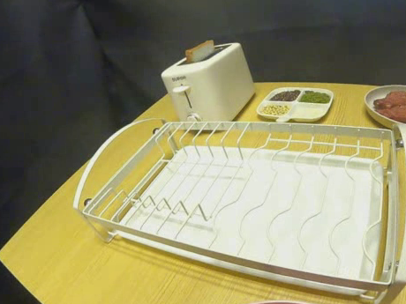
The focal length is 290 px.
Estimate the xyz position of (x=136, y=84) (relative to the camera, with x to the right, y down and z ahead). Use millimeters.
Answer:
(-245, -299, 1047)

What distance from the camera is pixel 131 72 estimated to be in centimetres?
102.4

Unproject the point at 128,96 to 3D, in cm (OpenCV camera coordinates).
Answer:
(-29.1, -25.8, 110.0)

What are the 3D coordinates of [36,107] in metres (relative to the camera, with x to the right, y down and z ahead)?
(-0.551, -0.192, 0.849)

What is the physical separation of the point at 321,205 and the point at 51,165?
0.89 metres

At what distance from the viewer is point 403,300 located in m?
0.19

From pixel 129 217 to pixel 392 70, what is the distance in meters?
0.71

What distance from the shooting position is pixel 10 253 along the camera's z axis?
1.418 feet

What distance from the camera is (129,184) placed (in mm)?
494

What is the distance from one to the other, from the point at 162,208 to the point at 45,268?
0.723ft

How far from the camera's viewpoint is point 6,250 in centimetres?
44.7

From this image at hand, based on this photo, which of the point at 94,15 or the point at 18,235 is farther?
the point at 94,15

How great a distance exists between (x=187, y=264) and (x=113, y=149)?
18.31 inches

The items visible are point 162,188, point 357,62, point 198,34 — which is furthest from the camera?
point 198,34

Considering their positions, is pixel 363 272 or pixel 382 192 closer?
pixel 363 272

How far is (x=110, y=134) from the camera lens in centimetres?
108.8

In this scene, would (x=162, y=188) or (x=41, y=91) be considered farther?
(x=41, y=91)

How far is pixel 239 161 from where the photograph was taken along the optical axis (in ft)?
1.53

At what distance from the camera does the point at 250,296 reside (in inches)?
9.99

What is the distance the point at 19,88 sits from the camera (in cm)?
79.1

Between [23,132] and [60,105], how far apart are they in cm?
17.0

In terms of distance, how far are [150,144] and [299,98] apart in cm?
35.2

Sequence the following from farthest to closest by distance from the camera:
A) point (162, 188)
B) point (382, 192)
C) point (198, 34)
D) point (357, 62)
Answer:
point (198, 34) → point (357, 62) → point (162, 188) → point (382, 192)
